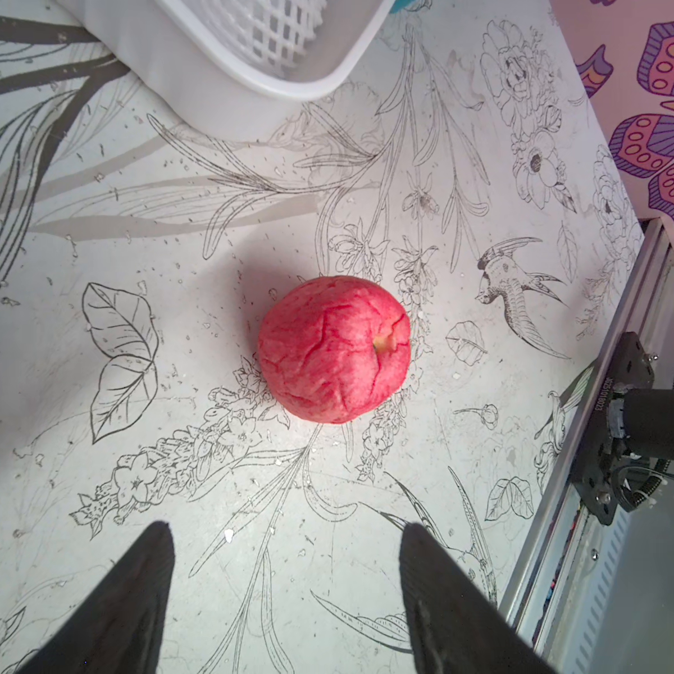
Q1. from the fingertips, is the bare apple located at [334, 349] under 12 cm away
A: Yes
B: No
A1. A

